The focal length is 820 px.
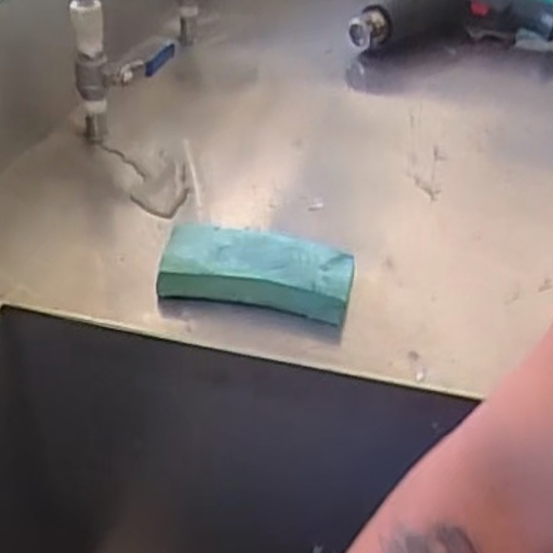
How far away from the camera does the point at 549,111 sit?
2.995ft

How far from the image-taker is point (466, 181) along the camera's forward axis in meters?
0.717

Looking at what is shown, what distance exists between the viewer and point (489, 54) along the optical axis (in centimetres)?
94.9

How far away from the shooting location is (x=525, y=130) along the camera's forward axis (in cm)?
89.1

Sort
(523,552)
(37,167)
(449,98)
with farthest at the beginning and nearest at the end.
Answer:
(449,98) > (37,167) > (523,552)

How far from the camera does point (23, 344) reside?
586 mm

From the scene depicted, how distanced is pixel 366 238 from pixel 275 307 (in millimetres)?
119

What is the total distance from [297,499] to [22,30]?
45.6cm

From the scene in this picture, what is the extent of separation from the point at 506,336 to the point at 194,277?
8.84 inches

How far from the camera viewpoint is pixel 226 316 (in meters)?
0.584

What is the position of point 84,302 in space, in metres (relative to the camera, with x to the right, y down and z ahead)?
(-0.141, 0.019, 0.601)

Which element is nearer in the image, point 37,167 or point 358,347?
point 358,347

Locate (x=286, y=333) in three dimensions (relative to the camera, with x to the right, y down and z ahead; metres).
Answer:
(0.007, 0.040, 0.576)

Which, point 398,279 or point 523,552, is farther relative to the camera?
point 398,279

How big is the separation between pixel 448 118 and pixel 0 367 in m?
0.541

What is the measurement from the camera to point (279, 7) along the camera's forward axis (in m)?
1.015

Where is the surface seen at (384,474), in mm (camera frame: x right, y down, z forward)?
(77, 141, 592)

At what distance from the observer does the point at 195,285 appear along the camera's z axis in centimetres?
58.8

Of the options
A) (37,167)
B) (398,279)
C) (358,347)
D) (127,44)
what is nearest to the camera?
(358,347)

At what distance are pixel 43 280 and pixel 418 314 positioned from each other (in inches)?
10.97

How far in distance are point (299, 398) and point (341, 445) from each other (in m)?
0.051

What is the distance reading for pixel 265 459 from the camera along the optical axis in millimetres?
623

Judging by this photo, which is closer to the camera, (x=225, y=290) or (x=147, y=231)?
(x=225, y=290)
